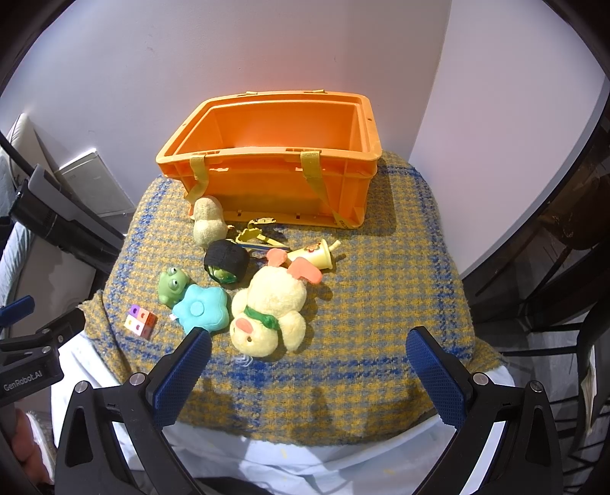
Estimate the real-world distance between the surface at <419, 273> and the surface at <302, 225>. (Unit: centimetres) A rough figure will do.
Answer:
In the real scene, the surface at <419, 273> and the surface at <302, 225> are separated by 18 centimeters, point to point.
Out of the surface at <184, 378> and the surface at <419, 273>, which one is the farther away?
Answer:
Comparing the surface at <419, 273> and the surface at <184, 378>, the more distant object is the surface at <419, 273>.
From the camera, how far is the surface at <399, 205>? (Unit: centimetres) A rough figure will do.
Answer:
As far as I can tell, the surface at <399, 205> is 37 centimeters from the camera.
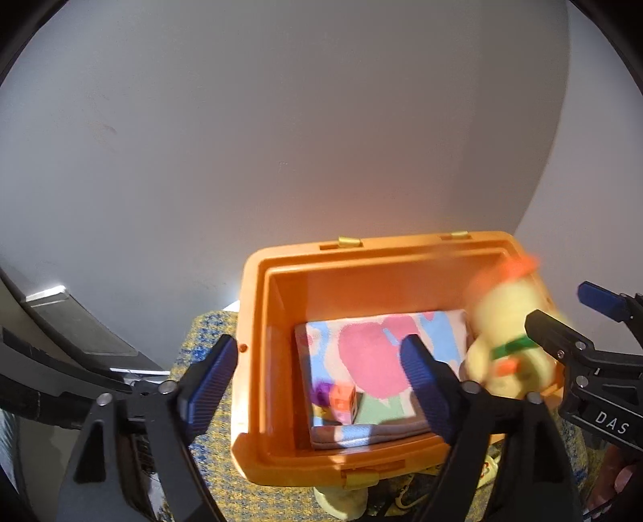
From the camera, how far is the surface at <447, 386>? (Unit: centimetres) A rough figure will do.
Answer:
As far as I can tell, the surface at <447, 386> is 8 centimeters from the camera.
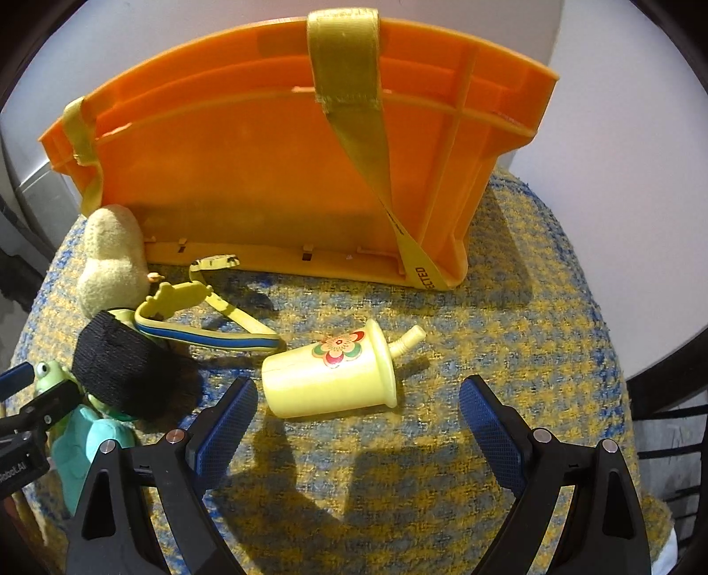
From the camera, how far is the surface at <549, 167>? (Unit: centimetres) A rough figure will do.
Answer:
As far as I can tell, the surface at <549, 167> is 26 centimeters from the camera.
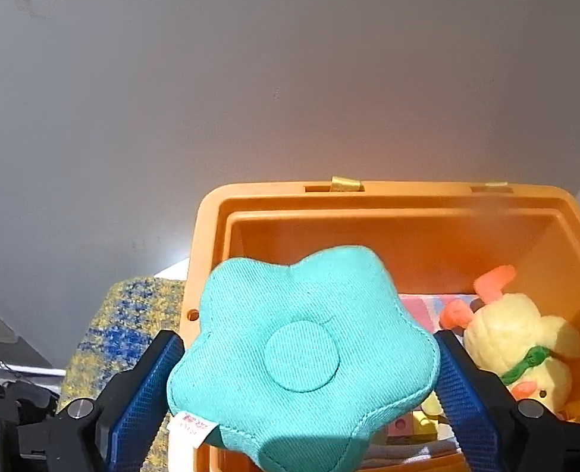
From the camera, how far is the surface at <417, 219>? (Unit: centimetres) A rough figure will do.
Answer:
As far as I can tell, the surface at <417, 219> is 24 centimeters from the camera.
